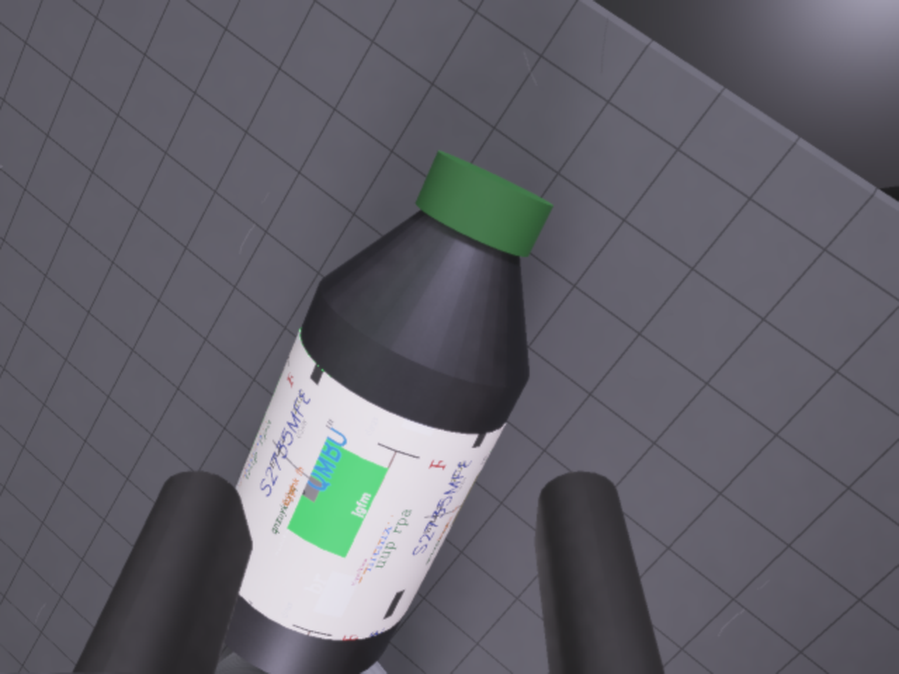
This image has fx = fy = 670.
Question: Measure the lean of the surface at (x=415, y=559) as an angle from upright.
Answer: 26°

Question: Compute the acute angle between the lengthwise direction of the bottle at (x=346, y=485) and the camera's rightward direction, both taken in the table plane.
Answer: 64°

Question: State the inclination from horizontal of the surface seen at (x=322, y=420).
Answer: 12°

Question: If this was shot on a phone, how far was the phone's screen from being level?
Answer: 20°

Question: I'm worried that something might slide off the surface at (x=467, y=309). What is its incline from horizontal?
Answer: 43°

